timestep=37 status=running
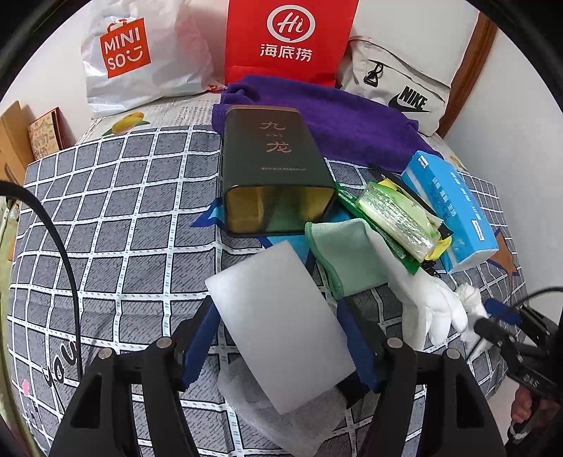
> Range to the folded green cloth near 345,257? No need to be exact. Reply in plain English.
Maybe 168 mm.
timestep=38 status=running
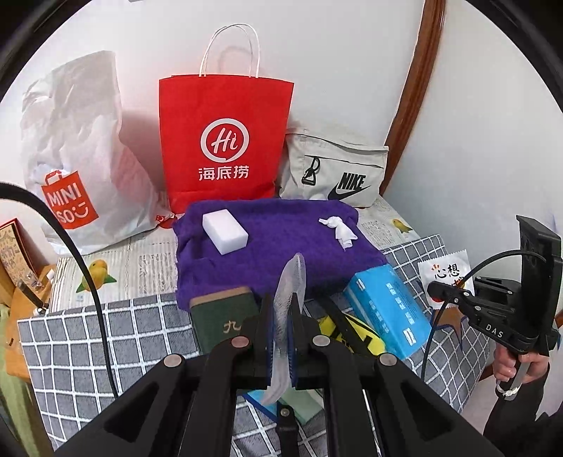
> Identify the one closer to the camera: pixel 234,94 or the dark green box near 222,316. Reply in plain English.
The dark green box near 222,316, I think.
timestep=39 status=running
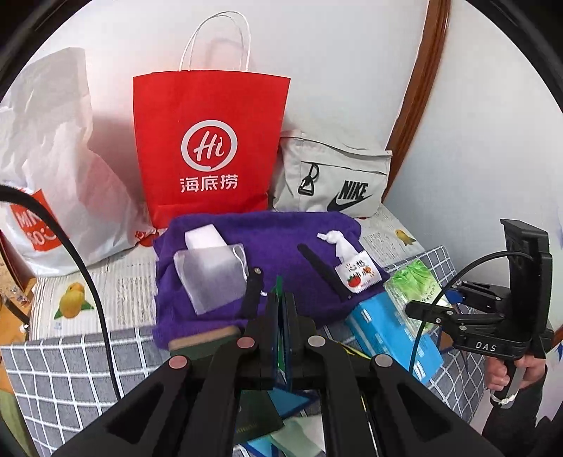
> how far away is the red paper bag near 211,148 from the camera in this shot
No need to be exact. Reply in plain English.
About 290 mm from the camera.
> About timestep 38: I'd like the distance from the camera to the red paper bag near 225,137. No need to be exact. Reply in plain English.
332 mm.
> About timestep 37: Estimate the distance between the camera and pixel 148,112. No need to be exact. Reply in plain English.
Its depth is about 267 mm.
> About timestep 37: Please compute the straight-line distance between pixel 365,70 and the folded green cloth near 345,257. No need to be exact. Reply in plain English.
Somewhere around 425 mm.
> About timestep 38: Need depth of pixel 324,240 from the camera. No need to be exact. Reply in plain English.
Roughly 434 mm.
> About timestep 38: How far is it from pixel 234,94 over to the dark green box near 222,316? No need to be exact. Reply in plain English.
Best guess: 327 mm.
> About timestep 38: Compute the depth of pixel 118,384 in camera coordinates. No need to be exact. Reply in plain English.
Maybe 176 mm.
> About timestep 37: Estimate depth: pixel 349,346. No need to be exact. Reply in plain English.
86 mm, roughly.
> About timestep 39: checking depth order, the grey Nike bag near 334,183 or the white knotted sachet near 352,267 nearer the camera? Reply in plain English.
That's the white knotted sachet.
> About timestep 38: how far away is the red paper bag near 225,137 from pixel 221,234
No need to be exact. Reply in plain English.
Somewhere around 168 mm.
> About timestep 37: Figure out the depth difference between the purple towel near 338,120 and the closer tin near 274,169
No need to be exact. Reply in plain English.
Looks like 179 mm.
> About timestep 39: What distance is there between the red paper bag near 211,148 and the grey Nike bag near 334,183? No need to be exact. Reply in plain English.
I'd say 251 mm.
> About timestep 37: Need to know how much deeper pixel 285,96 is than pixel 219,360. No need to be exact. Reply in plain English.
It's 213 mm farther away.
